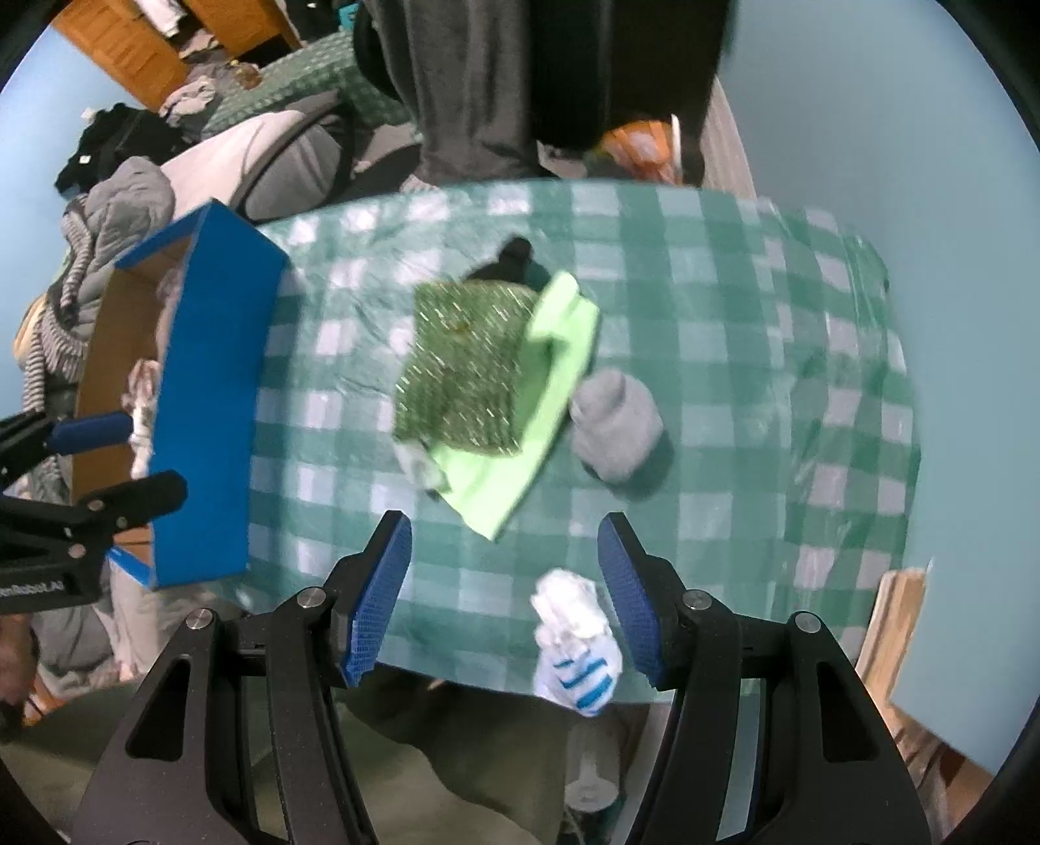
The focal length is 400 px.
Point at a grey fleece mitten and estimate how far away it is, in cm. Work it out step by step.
Pixel: (619, 426)
Edge pixels: (578, 388), (648, 456)
Apparent span = sqrt((648 - 578)^2 + (456 - 388)^2) = 98 px
True span: about 5.6 cm
Distance from the camera = focal length * true span / apparent span = 400 * 5.6 / 98 = 22.9 cm
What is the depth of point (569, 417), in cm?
25.7
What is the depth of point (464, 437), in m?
0.256
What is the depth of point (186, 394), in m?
0.227
